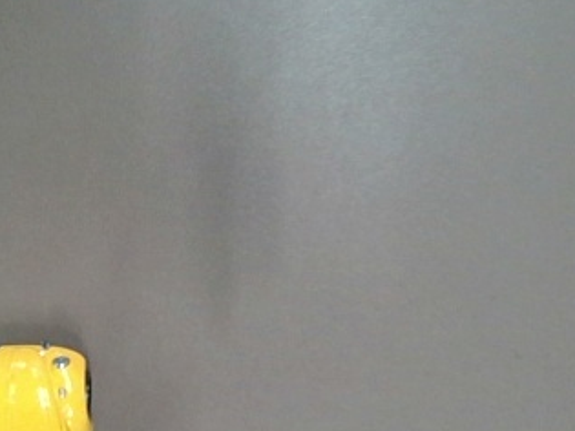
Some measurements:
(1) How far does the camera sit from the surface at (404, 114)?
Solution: Somewhere near 25.8 centimeters.
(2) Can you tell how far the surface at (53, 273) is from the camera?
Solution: 23.9 centimeters or so.
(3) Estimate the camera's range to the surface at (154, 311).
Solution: Roughly 24.2 centimeters.
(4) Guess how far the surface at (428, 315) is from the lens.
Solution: Around 25.4 centimeters.
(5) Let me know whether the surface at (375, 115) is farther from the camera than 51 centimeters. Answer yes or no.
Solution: No
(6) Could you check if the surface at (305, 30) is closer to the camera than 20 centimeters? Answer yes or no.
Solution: No
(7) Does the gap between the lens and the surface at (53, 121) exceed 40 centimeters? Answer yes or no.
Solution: No
